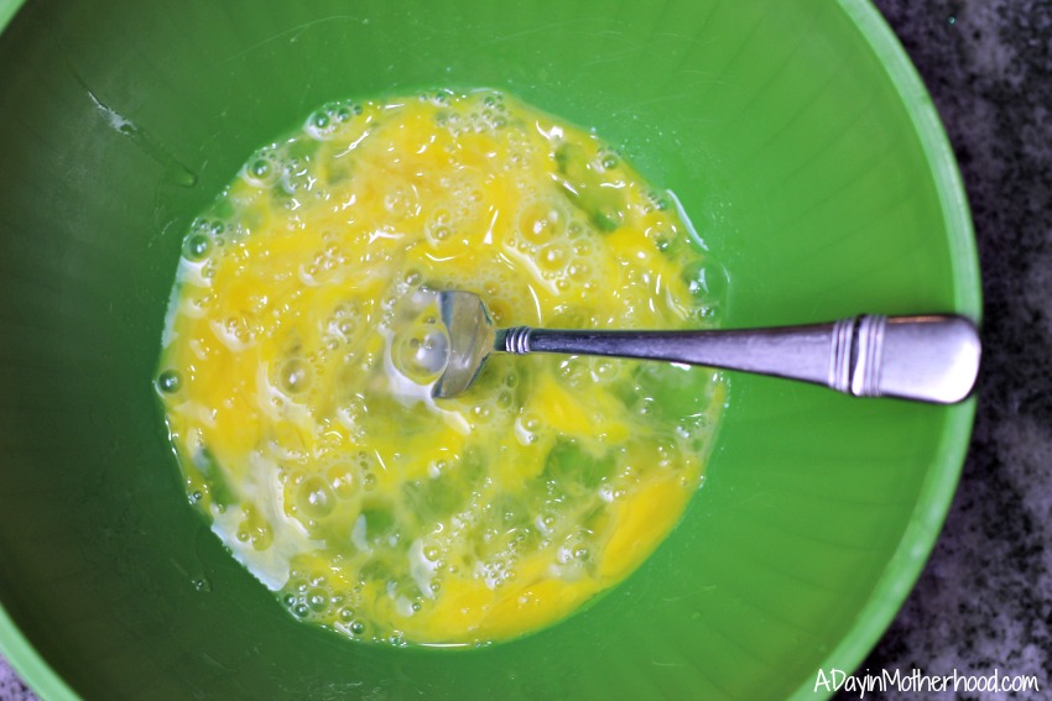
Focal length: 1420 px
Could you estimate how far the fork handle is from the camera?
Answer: Approx. 11.8 inches
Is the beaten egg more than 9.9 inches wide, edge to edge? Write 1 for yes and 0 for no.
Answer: 0
